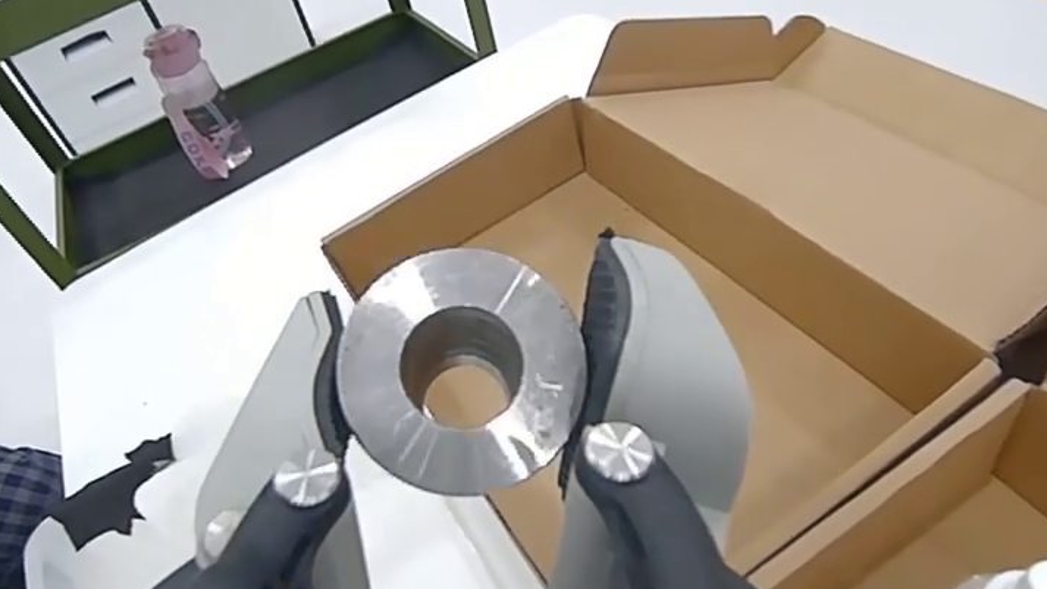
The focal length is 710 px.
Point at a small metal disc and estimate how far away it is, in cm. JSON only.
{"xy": [527, 323], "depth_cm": 11.2}
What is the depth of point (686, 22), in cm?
50.9
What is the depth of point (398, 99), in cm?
109.0
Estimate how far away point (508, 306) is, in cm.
11.3
